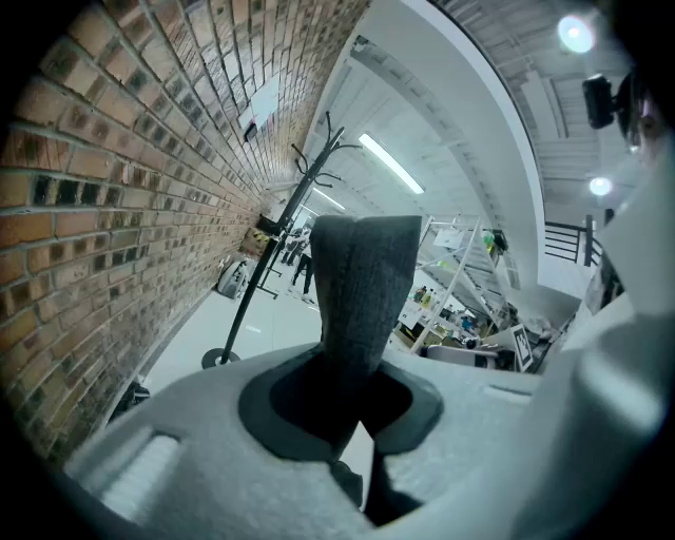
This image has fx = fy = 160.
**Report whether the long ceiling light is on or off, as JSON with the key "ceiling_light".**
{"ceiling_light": "on"}

**Which is farther away in this picture, the spot at pixel (419,171) or the spot at pixel (373,262)?**
spot at pixel (419,171)

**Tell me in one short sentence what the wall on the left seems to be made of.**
The wall on the left seems to be made of bricks.

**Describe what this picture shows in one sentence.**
A tilted fisheye view shows a dark grey object rising from an opening in a pale grey surface, with a wall, a black coat stand and a cluttered indoor workspace behind it.

